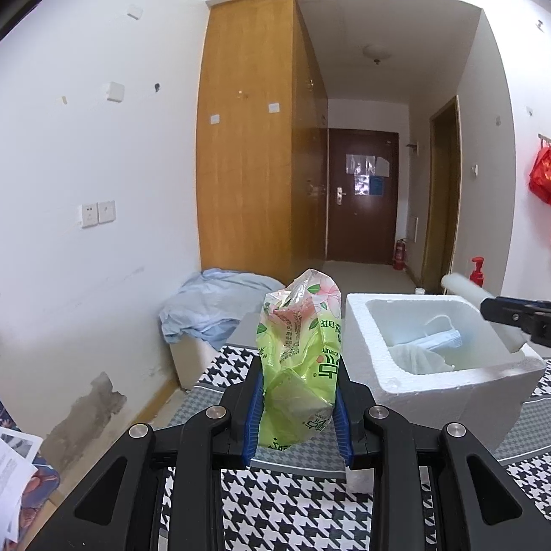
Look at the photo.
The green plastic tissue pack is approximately 0.033 m in width.
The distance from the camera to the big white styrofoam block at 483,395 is 0.151 m.
